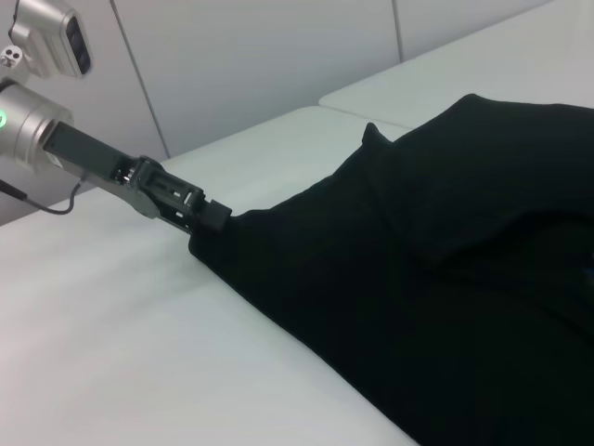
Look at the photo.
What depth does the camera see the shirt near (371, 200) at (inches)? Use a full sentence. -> In camera coordinates, the shirt near (371, 200) has a depth of 19 inches.
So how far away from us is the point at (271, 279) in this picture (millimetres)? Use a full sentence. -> The range from the camera to the point at (271, 279) is 416 millimetres.
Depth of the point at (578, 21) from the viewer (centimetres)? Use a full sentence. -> The camera is separated from the point at (578, 21) by 84 centimetres.
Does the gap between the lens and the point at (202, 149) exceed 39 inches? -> No.
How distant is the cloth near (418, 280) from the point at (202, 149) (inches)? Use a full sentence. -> A string stretched from the point at (202, 149) to the cloth near (418, 280) would measure 17 inches.
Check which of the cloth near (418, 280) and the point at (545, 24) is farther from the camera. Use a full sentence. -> Out of the cloth near (418, 280) and the point at (545, 24), the one further from the camera is the point at (545, 24).
